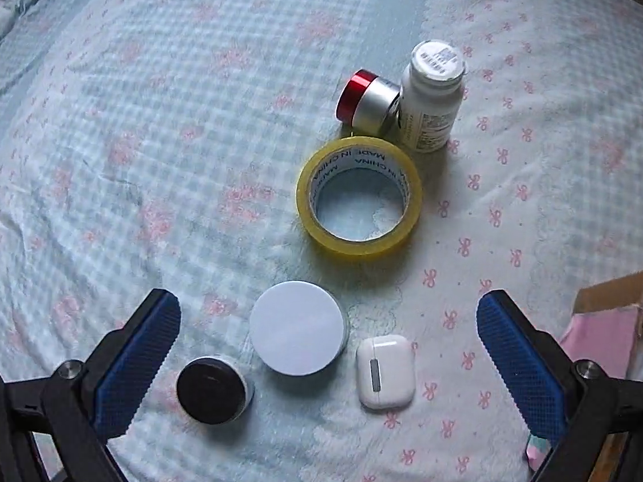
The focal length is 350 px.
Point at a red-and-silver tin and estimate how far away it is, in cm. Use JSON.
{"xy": [369, 101], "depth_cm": 28.2}
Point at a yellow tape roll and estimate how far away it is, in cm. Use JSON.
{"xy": [356, 152], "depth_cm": 28.9}
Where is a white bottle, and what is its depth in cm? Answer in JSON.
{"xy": [432, 78], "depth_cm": 21.9}
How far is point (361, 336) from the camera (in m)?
0.263
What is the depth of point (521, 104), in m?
0.313
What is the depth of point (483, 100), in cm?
31.9
